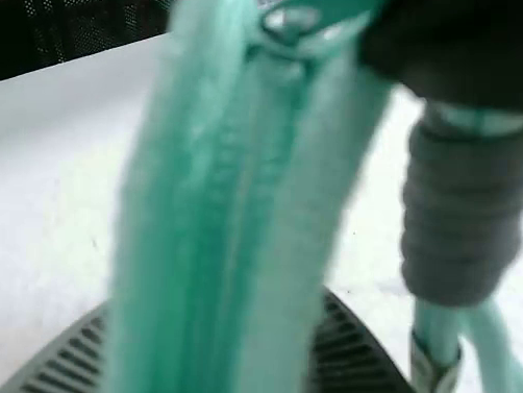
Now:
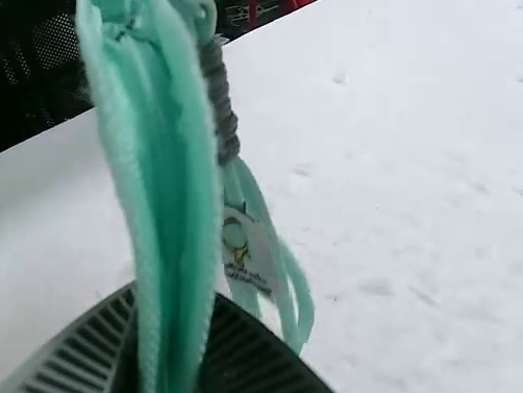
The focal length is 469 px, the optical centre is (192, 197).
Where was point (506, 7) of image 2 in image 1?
out of view
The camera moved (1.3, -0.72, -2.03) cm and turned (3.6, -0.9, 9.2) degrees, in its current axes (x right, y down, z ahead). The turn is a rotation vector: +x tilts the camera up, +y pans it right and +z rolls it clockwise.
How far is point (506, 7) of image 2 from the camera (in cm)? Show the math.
Match in image 1: out of view, so can't triangulate
Depth ≈ 51.4 cm
